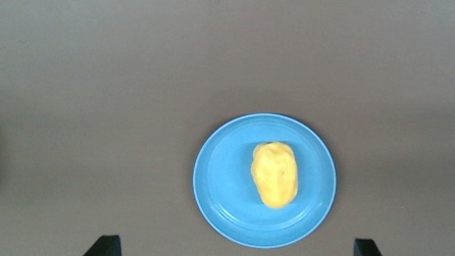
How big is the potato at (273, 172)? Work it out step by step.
Physical span ≈ 8.9 cm
Edges: (272, 142), (276, 208)
Apparent span = √((276 − 272)² + (208 − 142)²) = 66 px
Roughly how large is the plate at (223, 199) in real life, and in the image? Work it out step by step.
Physical span ≈ 19.9 cm
Edges: (193, 181), (336, 181)
Apparent span = 336 − 193 = 143 px
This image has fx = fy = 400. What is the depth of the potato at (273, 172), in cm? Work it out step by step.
Depth = focal length × physical span / apparent span = 400 × 8.9 / 66 = 53.9 cm
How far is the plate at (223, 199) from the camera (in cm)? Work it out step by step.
Depth = focal length × physical span / apparent span = 400 × 19.9 / 143 = 55.7 cm
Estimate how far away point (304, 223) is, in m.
0.561
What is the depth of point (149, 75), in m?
0.545
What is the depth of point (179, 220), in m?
0.584
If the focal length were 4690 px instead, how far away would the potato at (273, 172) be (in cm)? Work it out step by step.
Depth = focal length × physical span / apparent span = 4690 × 8.9 / 66 = 632.4 cm
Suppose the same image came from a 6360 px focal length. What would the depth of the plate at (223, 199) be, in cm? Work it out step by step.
Depth = focal length × physical span / apparent span = 6360 × 19.9 / 143 = 885.1 cm
